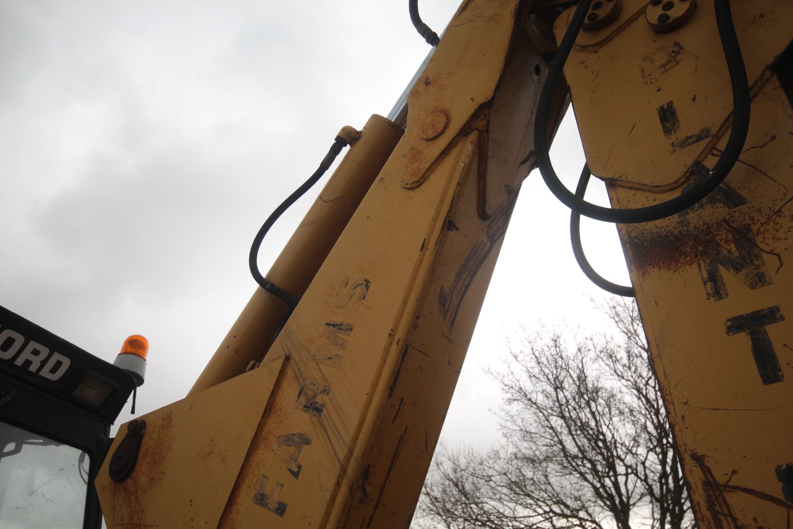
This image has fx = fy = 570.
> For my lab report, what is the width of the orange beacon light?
12 centimetres.
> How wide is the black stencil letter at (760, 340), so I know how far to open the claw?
10 centimetres.
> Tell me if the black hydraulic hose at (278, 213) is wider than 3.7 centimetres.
No.
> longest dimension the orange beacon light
22 centimetres.
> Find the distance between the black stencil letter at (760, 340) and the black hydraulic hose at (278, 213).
147 centimetres.
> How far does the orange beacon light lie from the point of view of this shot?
240 centimetres.
